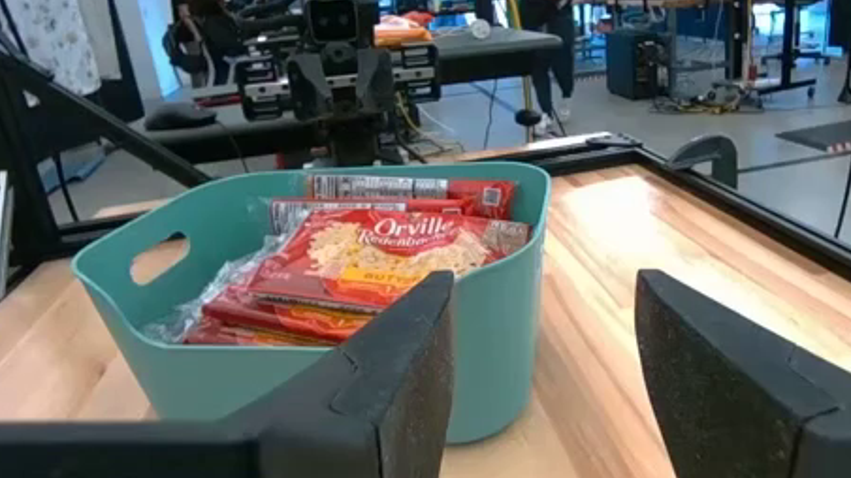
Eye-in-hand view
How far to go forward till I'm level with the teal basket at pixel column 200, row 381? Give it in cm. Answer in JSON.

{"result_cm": 18.3}

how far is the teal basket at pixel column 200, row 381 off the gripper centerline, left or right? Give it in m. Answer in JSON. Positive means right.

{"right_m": -0.175}

